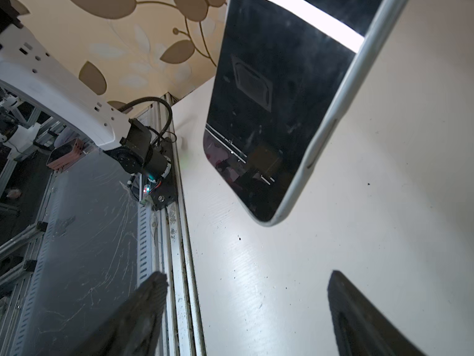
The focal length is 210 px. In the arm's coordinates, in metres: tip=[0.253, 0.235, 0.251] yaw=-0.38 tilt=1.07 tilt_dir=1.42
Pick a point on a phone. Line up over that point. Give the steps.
Phone: at (304, 36)
Going straight down, the gripper lands at: (310, 296)
Error right in the image ≈ 0.046 m (measured parallel to the ground, though from here the point appears left of the landing spot)
Error up in the image ≈ 0.071 m
Image right, in the arm's axes = (cos(yaw), sin(yaw)) = (cos(-0.38), sin(-0.38)) = (0.929, -0.371)
Image up, in the arm's axes = (-sin(yaw), cos(yaw)) = (0.371, 0.929)
Move = error right × image right + error up × image up = 0.046 × (0.929, -0.371) + 0.071 × (0.371, 0.929) = (0.069, 0.049) m
Goal = tip + move = (0.253, 0.235) + (0.069, 0.049) = (0.322, 0.284) m
Distance to move = √(0.069² + 0.049²) = 0.085 m
Lined up before moving (within 0.02 m)? 0.085 ≥ 0.02, so no
